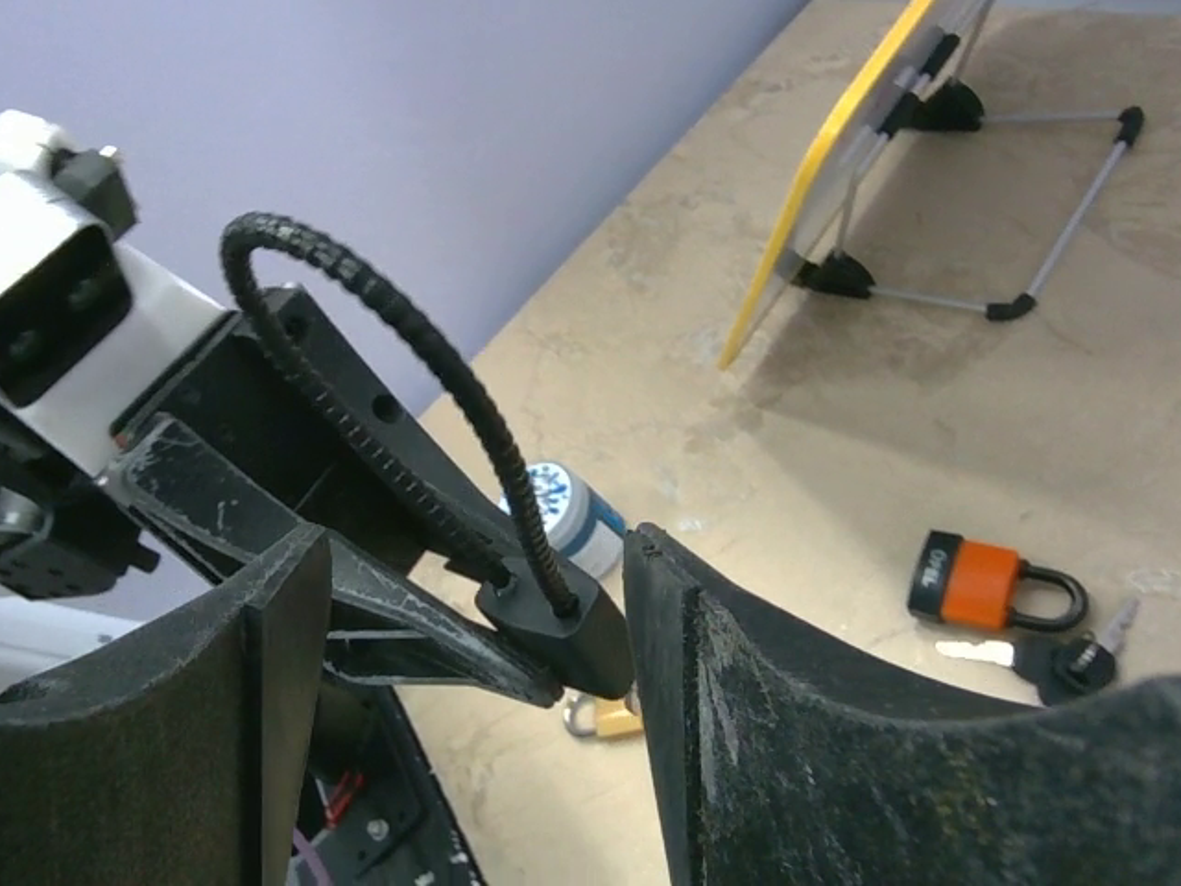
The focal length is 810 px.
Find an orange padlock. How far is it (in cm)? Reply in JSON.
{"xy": [967, 580], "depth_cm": 39.3}
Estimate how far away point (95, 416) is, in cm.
20.9
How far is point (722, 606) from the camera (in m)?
0.100
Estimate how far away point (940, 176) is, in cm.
55.6
